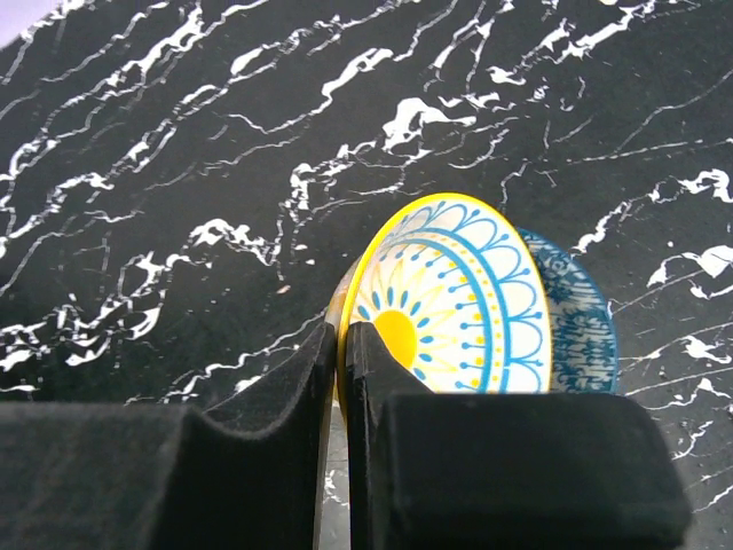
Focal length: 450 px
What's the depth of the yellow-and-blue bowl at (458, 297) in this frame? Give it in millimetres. 194 millimetres
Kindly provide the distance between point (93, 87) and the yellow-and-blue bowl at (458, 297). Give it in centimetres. 33.0 centimetres
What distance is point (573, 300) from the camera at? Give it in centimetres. 21.3 centimetres
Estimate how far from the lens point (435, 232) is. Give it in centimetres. 18.4 centimetres
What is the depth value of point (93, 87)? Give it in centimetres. 34.3 centimetres
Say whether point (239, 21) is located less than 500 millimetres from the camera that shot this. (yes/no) yes
